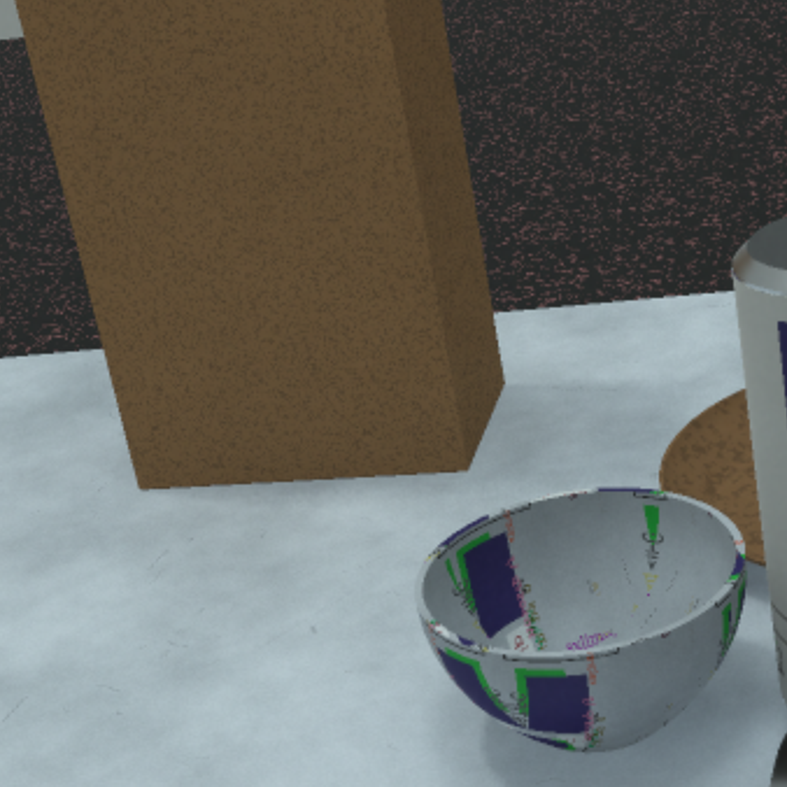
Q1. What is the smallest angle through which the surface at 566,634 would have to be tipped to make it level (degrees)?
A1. 49°

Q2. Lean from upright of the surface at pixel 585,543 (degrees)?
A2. 17°

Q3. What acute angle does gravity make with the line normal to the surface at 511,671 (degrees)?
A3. 85°

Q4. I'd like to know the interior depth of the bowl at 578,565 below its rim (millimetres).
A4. 44 mm

